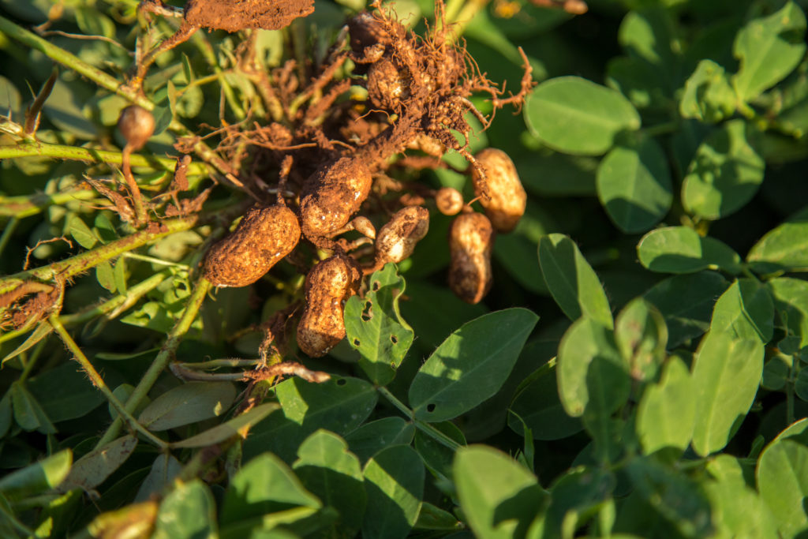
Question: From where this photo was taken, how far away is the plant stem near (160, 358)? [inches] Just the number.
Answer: 9.9

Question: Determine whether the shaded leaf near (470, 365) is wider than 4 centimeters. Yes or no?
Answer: No.

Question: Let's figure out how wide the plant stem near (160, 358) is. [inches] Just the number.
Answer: 0.2

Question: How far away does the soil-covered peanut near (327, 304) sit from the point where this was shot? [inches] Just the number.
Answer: 10.0

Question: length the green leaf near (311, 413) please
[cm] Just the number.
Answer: 4.6

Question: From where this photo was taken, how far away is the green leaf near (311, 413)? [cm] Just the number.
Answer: 24.5

